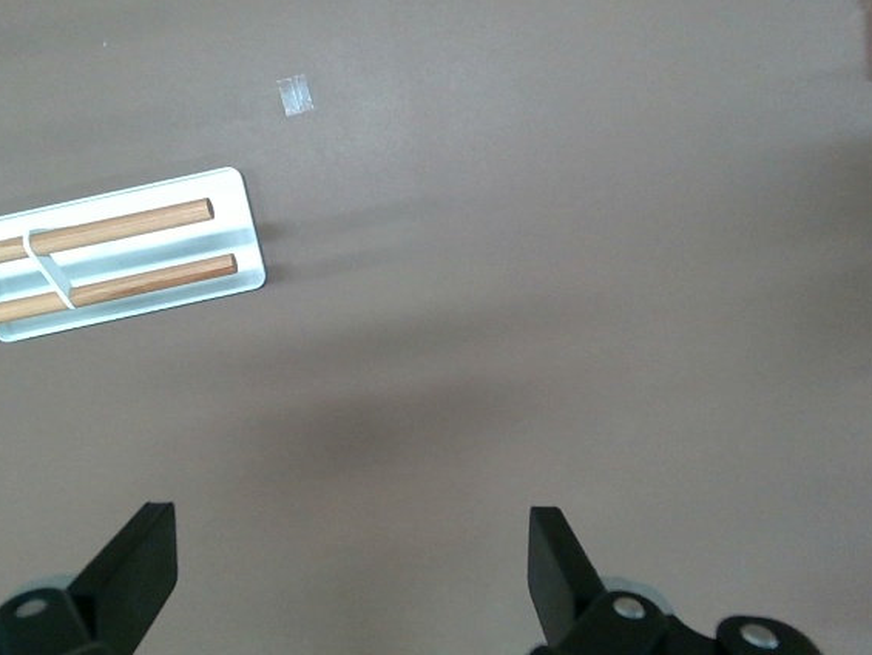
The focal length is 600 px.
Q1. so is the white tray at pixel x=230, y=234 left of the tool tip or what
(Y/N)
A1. Y

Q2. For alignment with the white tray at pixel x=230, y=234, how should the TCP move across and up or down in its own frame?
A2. Left: 12.9 centimetres, then up: 8.0 centimetres.

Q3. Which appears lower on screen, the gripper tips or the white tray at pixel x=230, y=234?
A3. The gripper tips.

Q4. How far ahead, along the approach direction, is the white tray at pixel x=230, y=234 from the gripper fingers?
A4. About 35.8 centimetres.

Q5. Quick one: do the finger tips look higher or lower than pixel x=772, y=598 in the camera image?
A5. Higher.

